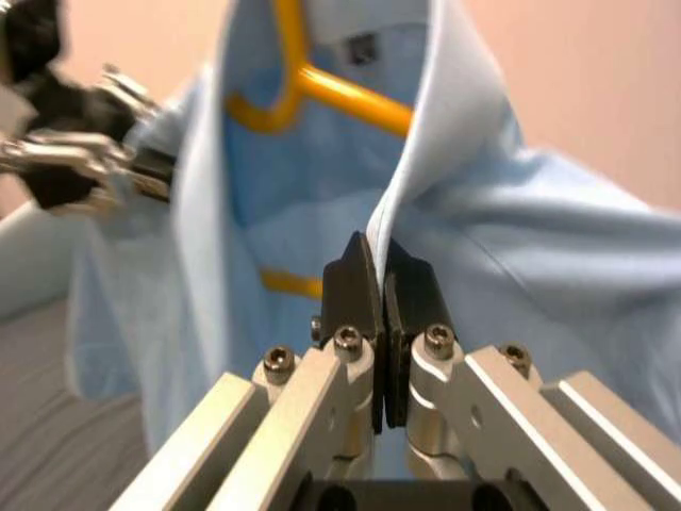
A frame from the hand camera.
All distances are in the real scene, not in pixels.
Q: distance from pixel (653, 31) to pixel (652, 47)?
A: approximately 0.6 inches
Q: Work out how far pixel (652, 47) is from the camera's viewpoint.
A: approximately 18.4 inches
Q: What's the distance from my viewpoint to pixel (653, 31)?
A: approximately 18.2 inches
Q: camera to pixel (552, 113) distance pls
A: approximately 21.4 inches
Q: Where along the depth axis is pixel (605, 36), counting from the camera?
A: approximately 19.2 inches
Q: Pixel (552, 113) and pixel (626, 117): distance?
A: approximately 3.7 inches
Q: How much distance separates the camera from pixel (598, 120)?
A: approximately 20.3 inches
